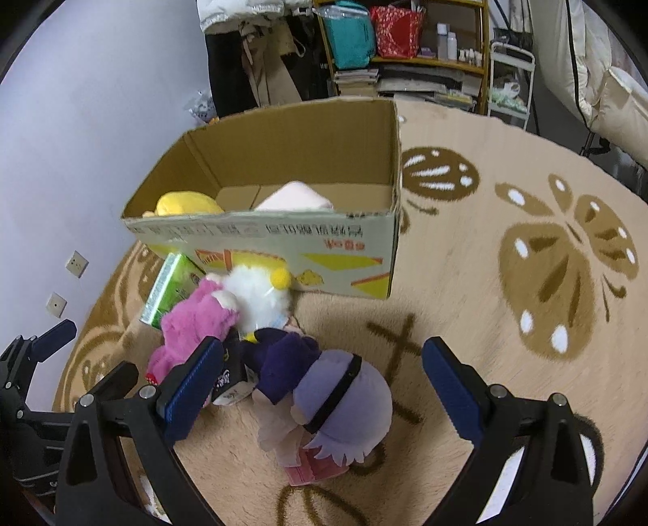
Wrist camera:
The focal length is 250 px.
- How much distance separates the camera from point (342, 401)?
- Around 11.9 centimeters.
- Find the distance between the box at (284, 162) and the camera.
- Approximately 27.0 centimeters.
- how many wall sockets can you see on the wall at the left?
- two
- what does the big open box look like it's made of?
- it looks like it's made of cardboard.
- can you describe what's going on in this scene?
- an open cardboard box sits on a tan blanket with brown butterfly patterns, with a couple of soft-looking things inside it and a pile of plush toys in front. dark gripper jaws with blue pads reach in from the bottom of the view. behind it all there's a shelf with bags and bottles, plus some hanging clothes.
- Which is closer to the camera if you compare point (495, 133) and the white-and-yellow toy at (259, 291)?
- I'd say the white-and-yellow toy at (259, 291).
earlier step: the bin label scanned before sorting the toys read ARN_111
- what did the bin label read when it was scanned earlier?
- ARN_111
